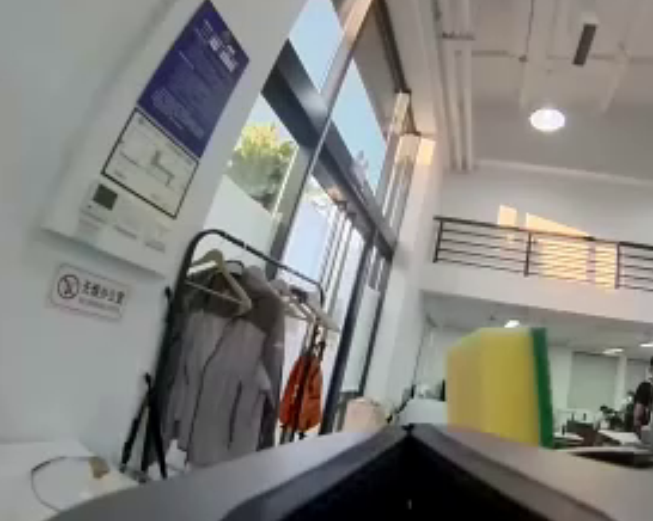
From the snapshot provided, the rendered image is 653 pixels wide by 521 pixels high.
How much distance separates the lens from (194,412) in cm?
138.0

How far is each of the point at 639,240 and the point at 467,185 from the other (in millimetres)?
2815

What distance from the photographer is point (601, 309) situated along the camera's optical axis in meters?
4.053

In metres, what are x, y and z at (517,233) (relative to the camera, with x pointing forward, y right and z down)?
(4.765, 2.791, -0.390)

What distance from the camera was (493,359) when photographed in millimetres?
155

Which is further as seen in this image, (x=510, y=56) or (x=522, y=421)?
(x=510, y=56)

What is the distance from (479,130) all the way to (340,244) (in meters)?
3.461

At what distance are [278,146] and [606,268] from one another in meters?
4.731

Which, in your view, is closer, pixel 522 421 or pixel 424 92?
pixel 522 421

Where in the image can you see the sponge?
(498, 381)

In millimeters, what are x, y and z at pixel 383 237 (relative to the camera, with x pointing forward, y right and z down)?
(4158, 663, -265)

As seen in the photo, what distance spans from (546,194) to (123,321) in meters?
5.512

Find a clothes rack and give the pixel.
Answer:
(228,345)

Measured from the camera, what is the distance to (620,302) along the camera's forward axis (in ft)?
13.000

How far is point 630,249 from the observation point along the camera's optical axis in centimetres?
405.6

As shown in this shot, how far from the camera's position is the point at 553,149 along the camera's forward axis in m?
4.548

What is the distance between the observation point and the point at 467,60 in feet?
12.242

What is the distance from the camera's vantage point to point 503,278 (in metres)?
4.683

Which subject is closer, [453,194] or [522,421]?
[522,421]
